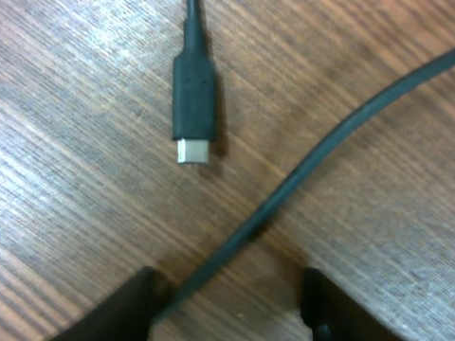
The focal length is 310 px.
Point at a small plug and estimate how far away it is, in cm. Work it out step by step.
Pixel: (194, 126)
Edges: (172, 81), (215, 81)
Apparent span = 215 - 172 = 43 px
Actual span ≈ 1.2 cm
Depth = focal length × actual span / apparent span = 310 × 1.2 / 43 = 8.7 cm
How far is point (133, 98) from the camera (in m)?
0.093
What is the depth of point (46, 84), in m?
0.093
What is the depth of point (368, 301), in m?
0.098
